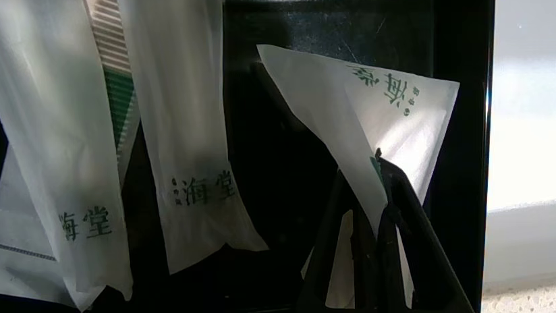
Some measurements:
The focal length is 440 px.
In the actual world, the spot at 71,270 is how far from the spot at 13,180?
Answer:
Approximately 1.6 inches
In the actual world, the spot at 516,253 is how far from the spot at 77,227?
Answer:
Approximately 9.2 inches
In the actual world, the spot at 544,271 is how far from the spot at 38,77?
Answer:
Approximately 9.8 inches
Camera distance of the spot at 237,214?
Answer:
Approximately 6.4 inches
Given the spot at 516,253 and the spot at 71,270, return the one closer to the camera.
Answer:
The spot at 71,270
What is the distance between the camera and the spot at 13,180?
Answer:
Approximately 6.8 inches
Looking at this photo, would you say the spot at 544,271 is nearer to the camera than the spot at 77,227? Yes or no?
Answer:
No
